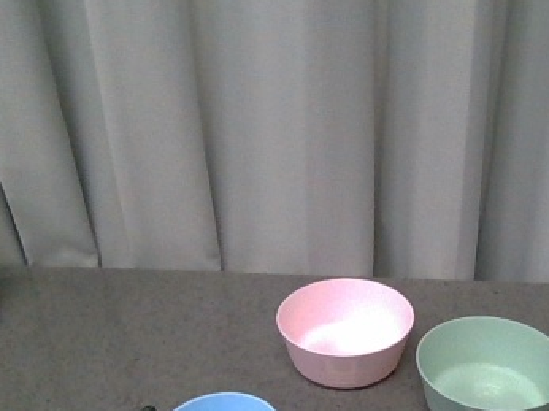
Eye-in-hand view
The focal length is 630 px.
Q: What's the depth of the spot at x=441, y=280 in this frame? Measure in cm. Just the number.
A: 68.2
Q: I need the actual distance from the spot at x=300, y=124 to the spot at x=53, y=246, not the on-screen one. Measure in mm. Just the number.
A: 327
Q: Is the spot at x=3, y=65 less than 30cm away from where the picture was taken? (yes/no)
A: No.
